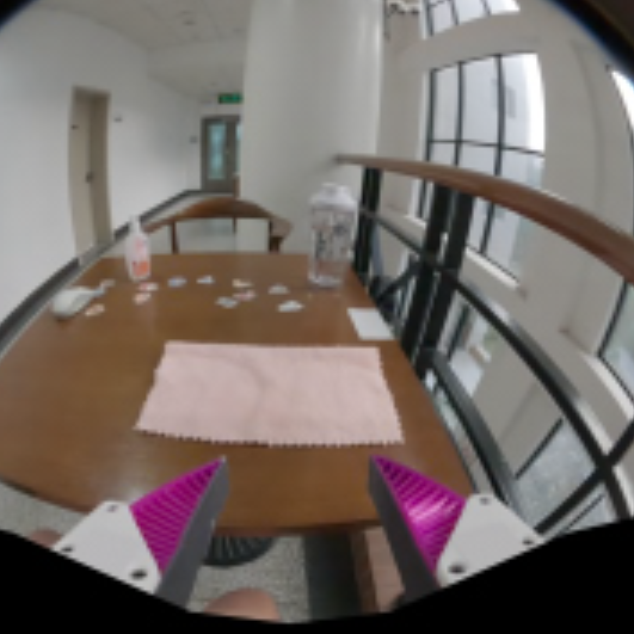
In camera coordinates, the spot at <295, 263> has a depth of 77.6 cm.
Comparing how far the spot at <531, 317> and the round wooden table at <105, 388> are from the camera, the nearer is the round wooden table at <105, 388>.
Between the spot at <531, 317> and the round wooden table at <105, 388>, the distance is 373.6 cm.
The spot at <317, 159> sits 155.7 cm from the camera.
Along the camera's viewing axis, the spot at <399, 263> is 502.4 cm out.
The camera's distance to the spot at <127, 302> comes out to 53.2 cm.
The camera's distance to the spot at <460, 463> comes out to 29.6 cm.
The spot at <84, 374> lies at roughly 34.5 cm from the camera.
